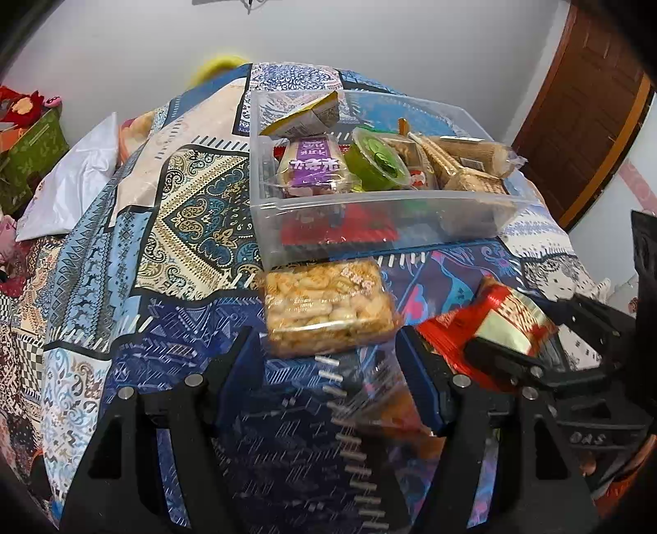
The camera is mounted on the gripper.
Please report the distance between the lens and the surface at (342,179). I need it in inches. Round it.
Close to 5 in.
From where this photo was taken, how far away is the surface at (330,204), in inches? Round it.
The depth is 5 in.
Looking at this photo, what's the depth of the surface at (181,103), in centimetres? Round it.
Maybe 40 cm.
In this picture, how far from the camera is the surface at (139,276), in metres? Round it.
It's about 0.15 m away.
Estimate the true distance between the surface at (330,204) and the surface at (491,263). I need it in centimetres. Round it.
Best guess: 17 cm.
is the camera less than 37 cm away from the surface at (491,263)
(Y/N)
Y
